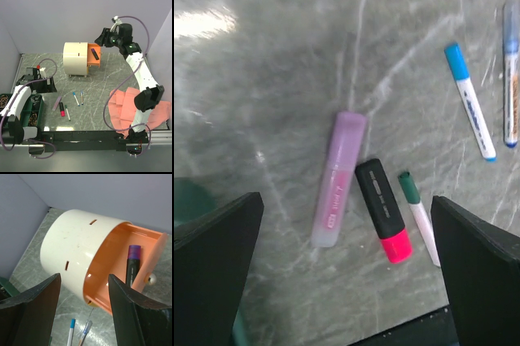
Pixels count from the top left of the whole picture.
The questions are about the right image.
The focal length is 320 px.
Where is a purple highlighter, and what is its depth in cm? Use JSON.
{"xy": [338, 179], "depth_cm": 25.6}
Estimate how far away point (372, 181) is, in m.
0.27
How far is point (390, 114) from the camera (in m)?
0.27
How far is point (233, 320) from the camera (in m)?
0.12
